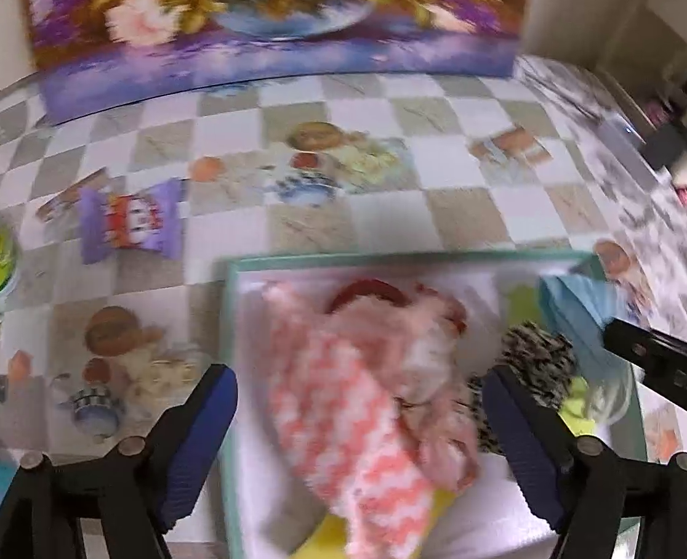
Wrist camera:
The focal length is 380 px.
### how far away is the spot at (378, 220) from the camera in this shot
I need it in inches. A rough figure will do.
~12 inches

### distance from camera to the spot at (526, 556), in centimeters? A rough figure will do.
~19 centimeters

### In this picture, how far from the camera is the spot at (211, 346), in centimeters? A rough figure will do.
~25 centimeters

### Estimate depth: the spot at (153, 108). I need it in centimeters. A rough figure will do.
~34 centimeters

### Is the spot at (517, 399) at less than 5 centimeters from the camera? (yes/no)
No

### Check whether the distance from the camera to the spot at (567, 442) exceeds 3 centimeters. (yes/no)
Yes

